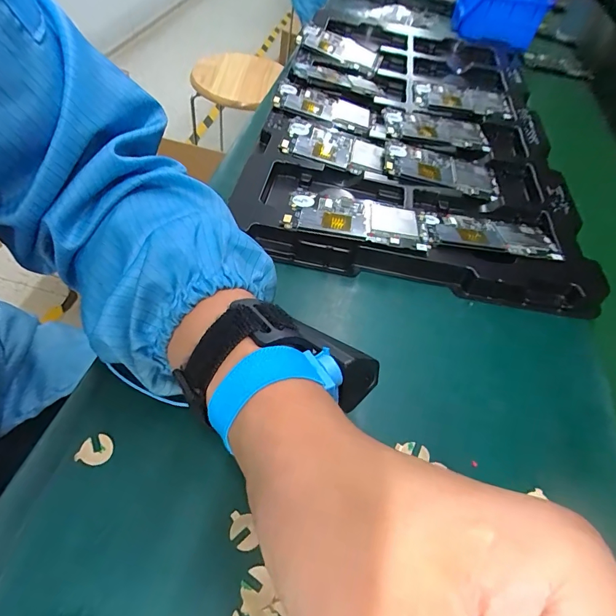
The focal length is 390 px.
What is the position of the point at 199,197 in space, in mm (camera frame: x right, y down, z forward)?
(-76, -78, 271)

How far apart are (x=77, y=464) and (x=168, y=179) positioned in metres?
0.18

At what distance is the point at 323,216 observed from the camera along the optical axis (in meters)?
0.33

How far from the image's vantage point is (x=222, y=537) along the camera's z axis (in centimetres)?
20.9

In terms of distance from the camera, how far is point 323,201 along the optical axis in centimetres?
35.5

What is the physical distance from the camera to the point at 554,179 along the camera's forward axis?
0.41m

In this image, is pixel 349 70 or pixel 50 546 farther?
pixel 349 70

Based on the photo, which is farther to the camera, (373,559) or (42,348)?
(42,348)

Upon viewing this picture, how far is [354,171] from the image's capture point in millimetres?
401

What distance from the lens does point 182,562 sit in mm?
201

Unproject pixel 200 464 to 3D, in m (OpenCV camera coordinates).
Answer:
(-0.063, 0.092, 0.228)

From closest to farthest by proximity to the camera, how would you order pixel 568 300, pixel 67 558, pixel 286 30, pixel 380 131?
pixel 67 558, pixel 568 300, pixel 380 131, pixel 286 30

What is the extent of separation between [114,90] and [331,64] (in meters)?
0.38

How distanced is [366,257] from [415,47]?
0.48 m

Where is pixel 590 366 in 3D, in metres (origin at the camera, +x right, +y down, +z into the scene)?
(0.222, 0.046, 0.305)

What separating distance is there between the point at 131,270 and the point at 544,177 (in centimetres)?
42.4

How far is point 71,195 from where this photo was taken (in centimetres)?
24.2

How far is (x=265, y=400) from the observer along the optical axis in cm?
14.9

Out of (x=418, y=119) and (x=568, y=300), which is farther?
(x=418, y=119)

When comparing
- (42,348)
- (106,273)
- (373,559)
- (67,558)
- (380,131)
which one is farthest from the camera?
(380,131)

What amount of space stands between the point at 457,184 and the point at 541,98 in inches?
17.01

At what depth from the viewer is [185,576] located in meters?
0.20

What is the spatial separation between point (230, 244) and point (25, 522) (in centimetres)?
18.2
